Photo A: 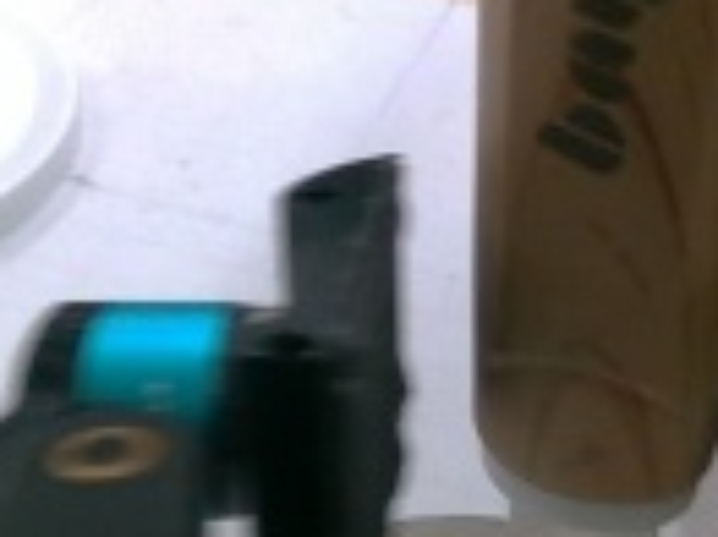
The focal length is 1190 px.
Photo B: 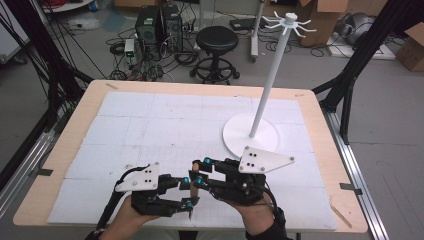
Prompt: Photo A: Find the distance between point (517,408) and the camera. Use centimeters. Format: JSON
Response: {"value_cm": 9.7}

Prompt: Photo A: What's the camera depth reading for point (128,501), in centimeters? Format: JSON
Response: {"value_cm": 6.6}

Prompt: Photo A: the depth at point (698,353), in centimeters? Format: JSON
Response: {"value_cm": 9.1}

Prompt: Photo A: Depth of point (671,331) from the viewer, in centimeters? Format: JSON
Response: {"value_cm": 9.0}

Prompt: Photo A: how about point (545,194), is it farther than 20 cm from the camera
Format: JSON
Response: {"value": false}

